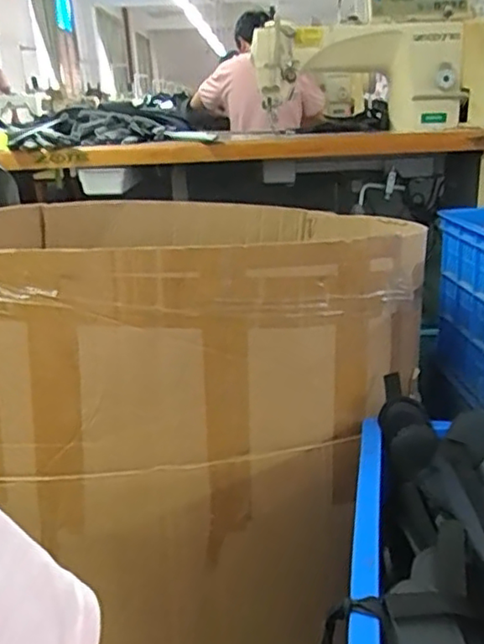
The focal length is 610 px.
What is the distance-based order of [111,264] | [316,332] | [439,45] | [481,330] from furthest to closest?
1. [439,45]
2. [481,330]
3. [316,332]
4. [111,264]

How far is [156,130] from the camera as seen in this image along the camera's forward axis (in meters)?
1.394

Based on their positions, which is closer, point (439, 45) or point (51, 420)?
point (51, 420)

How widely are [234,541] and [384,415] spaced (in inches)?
9.84

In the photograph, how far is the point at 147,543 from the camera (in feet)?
2.400

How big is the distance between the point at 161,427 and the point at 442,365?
70.2 centimetres

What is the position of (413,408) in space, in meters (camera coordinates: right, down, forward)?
(0.219, 0.111, 0.766)

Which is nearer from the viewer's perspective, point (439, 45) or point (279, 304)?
point (279, 304)

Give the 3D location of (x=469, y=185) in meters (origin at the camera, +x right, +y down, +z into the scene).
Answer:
(0.535, -0.320, 1.428)

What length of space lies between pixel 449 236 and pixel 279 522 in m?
0.681

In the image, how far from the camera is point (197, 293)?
27.13 inches

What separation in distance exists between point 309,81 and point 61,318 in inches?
82.98

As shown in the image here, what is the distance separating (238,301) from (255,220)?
570 millimetres

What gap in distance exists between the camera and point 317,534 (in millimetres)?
797

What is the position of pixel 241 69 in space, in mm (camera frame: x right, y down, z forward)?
(-1, -961, 2379)

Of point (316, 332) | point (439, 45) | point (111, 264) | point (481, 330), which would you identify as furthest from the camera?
point (439, 45)

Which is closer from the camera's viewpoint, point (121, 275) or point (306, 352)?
point (121, 275)

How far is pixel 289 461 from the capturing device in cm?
76.8

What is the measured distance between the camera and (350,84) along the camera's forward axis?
107.33 inches

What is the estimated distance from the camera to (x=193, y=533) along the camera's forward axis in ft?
2.465

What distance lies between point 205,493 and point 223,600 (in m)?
0.148

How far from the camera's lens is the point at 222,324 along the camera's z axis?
0.706 m

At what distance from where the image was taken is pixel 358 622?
1.581 feet
